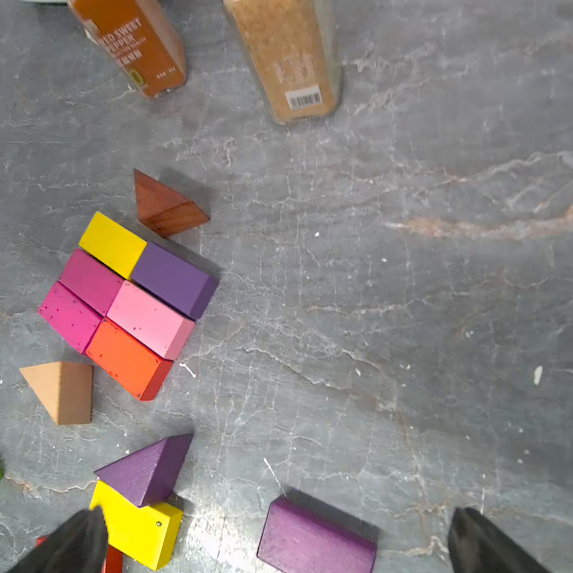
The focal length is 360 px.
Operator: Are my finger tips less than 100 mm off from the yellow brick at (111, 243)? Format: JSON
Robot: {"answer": false}
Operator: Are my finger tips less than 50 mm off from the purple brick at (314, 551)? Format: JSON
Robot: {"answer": false}
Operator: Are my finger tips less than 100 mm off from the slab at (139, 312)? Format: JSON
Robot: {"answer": false}
